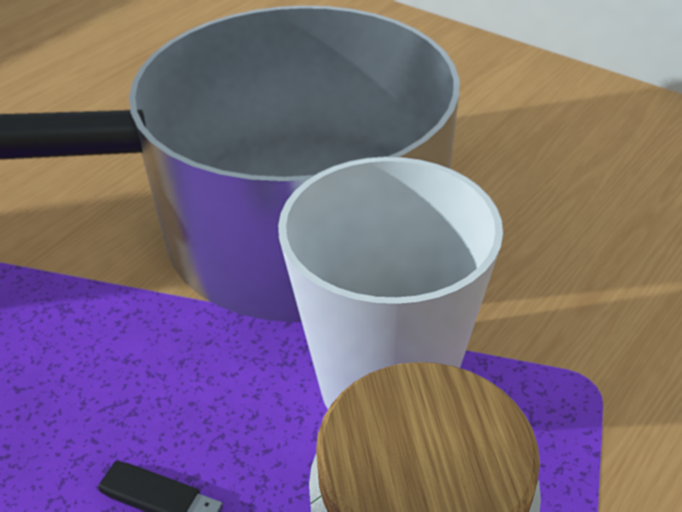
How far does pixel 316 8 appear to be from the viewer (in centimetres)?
49.0

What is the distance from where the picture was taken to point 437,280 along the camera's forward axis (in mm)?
388

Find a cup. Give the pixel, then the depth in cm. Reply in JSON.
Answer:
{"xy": [391, 254], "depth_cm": 39.2}

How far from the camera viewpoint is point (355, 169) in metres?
0.363

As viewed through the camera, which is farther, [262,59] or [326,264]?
[262,59]

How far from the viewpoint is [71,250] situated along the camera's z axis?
480mm

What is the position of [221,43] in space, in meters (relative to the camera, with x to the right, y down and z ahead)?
(-0.071, -0.125, 0.489)

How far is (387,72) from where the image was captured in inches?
19.60

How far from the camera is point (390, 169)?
1.200 ft

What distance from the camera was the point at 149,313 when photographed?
1.447ft

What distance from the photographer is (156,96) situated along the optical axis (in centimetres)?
45.9

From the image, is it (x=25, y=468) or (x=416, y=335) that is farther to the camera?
(x=25, y=468)

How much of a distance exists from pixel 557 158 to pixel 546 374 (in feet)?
0.597

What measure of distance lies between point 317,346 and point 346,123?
0.745 feet

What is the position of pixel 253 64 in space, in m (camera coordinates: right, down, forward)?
(-0.054, -0.117, 0.508)

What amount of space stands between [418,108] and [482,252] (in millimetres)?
168

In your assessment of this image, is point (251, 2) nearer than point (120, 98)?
No

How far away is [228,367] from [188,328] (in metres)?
0.035
